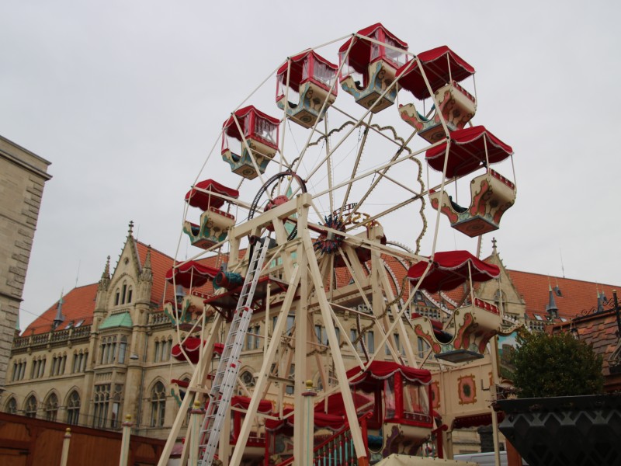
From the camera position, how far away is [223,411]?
12750 mm

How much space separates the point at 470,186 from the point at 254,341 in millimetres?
24066

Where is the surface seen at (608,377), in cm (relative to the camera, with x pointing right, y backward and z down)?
(658, -1428, 317)

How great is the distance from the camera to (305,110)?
19.7 m

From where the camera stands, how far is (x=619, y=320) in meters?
14.5

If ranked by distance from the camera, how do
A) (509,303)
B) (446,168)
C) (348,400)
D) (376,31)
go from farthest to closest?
1. (509,303)
2. (376,31)
3. (446,168)
4. (348,400)

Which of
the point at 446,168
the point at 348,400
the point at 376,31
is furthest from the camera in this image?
the point at 376,31

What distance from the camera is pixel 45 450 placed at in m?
18.2

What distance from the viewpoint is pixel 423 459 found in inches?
459

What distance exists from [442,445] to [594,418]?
6.26 m

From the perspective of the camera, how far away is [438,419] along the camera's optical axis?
618 inches

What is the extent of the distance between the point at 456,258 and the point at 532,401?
4682 millimetres

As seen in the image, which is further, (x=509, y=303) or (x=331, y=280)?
(x=509, y=303)

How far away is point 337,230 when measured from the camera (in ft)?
55.4

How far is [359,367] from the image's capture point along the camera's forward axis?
49.4ft

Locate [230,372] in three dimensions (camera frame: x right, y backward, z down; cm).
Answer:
(-165, -1327, 286)

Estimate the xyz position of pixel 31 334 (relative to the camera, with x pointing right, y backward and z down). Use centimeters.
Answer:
(-2121, -4922, 770)

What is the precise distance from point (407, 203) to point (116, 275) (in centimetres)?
3230

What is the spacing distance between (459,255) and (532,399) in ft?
15.5

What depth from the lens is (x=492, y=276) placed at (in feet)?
48.7

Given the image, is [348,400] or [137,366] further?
[137,366]

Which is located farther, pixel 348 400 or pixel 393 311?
pixel 393 311

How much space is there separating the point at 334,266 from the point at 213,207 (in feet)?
15.8
